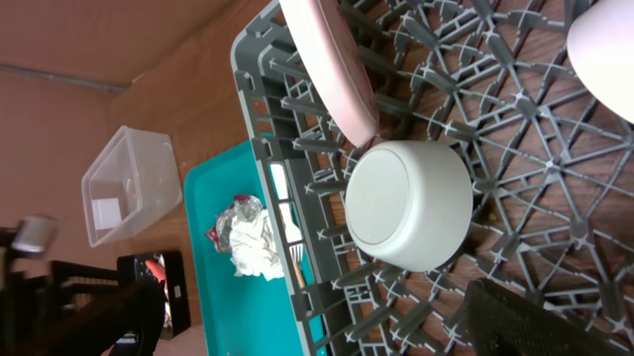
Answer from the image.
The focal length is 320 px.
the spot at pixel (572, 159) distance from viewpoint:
11 inches
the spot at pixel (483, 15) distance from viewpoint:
12 inches
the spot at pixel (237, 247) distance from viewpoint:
21 inches
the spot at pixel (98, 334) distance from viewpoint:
3 inches
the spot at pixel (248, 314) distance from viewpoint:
22 inches
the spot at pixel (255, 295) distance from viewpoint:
22 inches
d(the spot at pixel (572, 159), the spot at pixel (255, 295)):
19 inches
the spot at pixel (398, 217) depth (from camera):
10 inches
